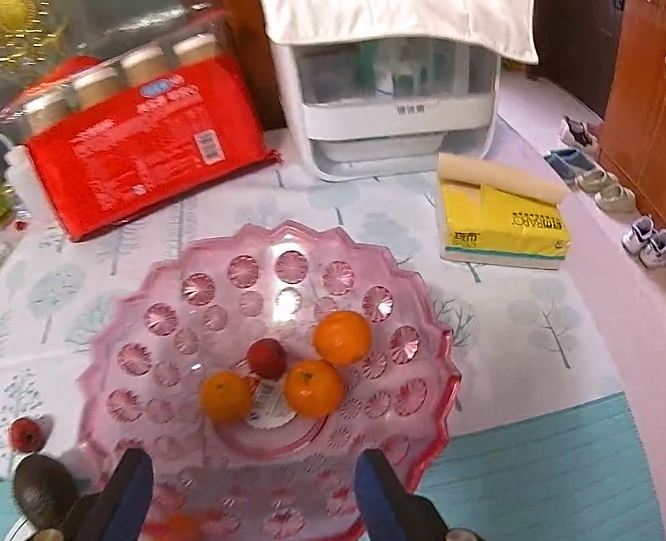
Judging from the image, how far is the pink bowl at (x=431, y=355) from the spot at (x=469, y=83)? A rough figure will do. Around 34 cm.
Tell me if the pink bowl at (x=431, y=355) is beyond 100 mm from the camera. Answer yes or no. Yes.
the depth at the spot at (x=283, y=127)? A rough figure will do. Around 64 cm.
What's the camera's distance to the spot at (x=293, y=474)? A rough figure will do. Around 28 cm.
